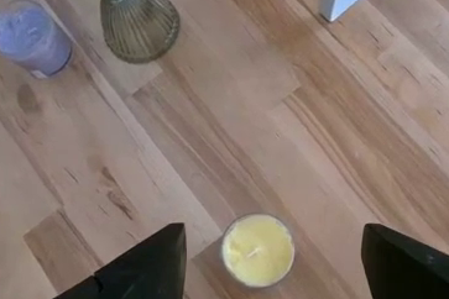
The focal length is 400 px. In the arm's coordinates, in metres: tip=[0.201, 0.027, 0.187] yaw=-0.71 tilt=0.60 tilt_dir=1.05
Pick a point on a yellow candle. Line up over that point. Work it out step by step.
Yellow candle: at (256, 239)
Going straight down, the gripper lands at: (290, 253)
Error right in the image ≈ -0.023 m
Error up in the image ≈ 0.010 m
Image right, in the arm's axes = (cos(yaw), sin(yaw)) = (cos(-0.71), sin(-0.71)) = (0.758, -0.652)
Image up, in the arm's axes = (-sin(yaw), cos(yaw)) = (0.652, 0.758)
Move = error right × image right + error up × image up = -0.023 × (0.758, -0.652) + 0.010 × (0.652, 0.758) = (-0.011, 0.023) m
New position = tip + move = (0.201, 0.027) + (-0.011, 0.023) = (0.190, 0.050) m
Length of the move = √((-0.011)² + 0.023²) = 0.025 m
Already lined up (within 0.02 m)? 0.025 ≥ 0.02, so no
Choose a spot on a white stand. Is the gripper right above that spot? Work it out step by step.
White stand: at (339, 6)
Going straight down, the gripper lands at: (290, 253)
Error right in the image ≈ 0.046 m
Error up in the image ≈ 0.212 m
Image right, in the arm's axes = (cos(yaw), sin(yaw)) = (cos(-0.71), sin(-0.71)) = (0.758, -0.652)
Image up, in the arm's axes = (-sin(yaw), cos(yaw)) = (0.652, 0.758)
Move = error right × image right + error up × image up = 0.046 × (0.758, -0.652) + 0.212 × (0.652, 0.758) = (0.173, 0.131) m
New position = tip + move = (0.201, 0.027) + (0.173, 0.131) = (0.374, 0.158) m
Length of the move = √(0.173² + 0.131²) = 0.217 m
Lined up (within 0.02 m)? 0.217 ≥ 0.02, so no
